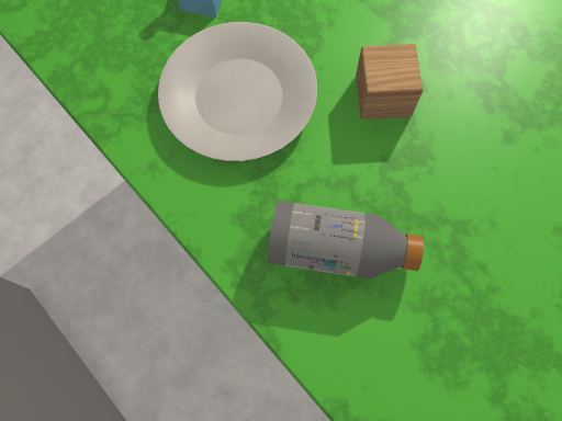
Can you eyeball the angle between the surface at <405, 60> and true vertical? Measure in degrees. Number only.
90
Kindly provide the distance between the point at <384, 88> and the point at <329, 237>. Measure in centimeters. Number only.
15.0
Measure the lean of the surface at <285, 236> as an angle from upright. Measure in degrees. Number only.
69
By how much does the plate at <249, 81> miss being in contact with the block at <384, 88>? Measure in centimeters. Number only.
4.1
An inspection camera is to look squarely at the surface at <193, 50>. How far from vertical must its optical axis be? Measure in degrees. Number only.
23
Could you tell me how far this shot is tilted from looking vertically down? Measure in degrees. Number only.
19
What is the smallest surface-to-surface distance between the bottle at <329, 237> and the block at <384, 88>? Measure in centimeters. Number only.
10.6
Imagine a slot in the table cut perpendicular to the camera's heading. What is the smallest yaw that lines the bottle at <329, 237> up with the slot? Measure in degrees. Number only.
9
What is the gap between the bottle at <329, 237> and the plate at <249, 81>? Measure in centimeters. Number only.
5.1
